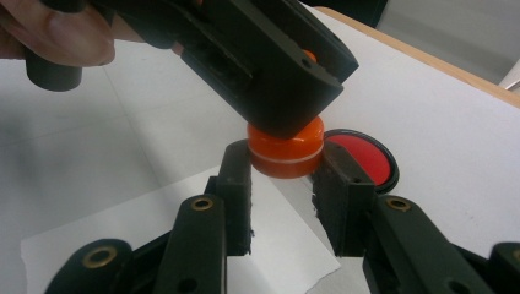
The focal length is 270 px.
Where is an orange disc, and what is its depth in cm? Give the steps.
Position in the image: (283, 158)
Endpoints: (250, 153), (322, 146)
Size in pixels = √((322 − 250)² + (153 − 146)²) = 72 px
Real size ≈ 2.3 cm
Distance = focal length × real size / size in pixels = 270 × 2.3 / 72 = 8.6 cm
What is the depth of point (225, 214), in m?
0.072
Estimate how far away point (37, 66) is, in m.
0.132
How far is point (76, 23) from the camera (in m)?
0.100
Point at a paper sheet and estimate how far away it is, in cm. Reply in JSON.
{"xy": [291, 260], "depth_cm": 15.6}
